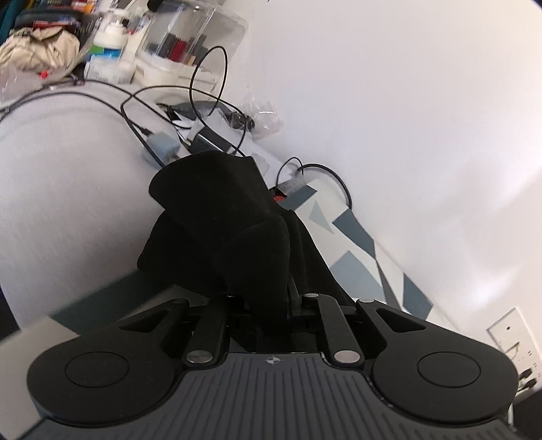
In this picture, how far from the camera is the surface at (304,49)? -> 43.0 centimeters from the camera.
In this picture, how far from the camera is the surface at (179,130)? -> 38.8 centimeters from the camera.
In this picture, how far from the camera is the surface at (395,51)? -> 35.2 centimeters from the camera.
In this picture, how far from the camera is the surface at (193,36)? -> 39.1 centimeters from the camera.
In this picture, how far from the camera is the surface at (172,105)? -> 45.9 centimeters from the camera.
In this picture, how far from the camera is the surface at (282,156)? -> 52.3 centimeters from the camera.
